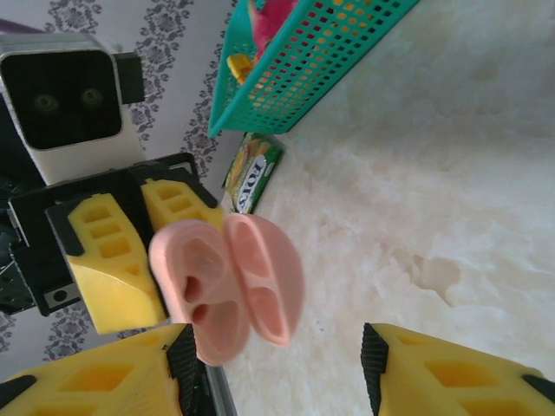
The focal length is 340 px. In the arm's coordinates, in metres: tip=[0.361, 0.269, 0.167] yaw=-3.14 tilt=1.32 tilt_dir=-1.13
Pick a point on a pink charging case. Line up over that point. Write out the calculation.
Pink charging case: at (230, 281)
Going straight down, the gripper lands: right of the image
Error right in the image ≈ -0.015 m
Error up in the image ≈ 0.020 m
Image right, in the arm's axes = (cos(yaw), sin(yaw)) = (cos(-3.14), sin(-3.14)) = (-1.000, -0.002)
Image up, in the arm's axes = (-sin(yaw), cos(yaw)) = (0.002, -1.000)
Move = error right * image right + error up * image up = -0.015 * (-1.000, -0.002) + 0.020 * (0.002, -1.000) = (0.015, -0.020) m
Goal = tip + move = (0.361, 0.269) + (0.015, -0.020) = (0.376, 0.249) m
Distance to move = sqrt(0.015^2 + (-0.020)^2) = 0.025 m
Lined up to begin with (within 0.02 m)? 0.025 >= 0.02, so no
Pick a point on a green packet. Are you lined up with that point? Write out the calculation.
Green packet: at (261, 151)
Going straight down, the gripper lands: right of the image
Error right in the image ≈ -0.248 m
Error up in the image ≈ 0.350 m
Image right, in the arm's axes = (cos(yaw), sin(yaw)) = (cos(-3.14), sin(-3.14)) = (-1.000, -0.002)
Image up, in the arm's axes = (-sin(yaw), cos(yaw)) = (0.002, -1.000)
Move = error right * image right + error up * image up = -0.248 * (-1.000, -0.002) + 0.350 * (0.002, -1.000) = (0.249, -0.350) m
Goal = tip + move = (0.361, 0.269) + (0.249, -0.350) = (0.610, -0.081) m
Distance to move = sqrt(0.249^2 + (-0.350)^2) = 0.430 m
Lined up (within 0.02 m)? 0.430 >= 0.02, so no
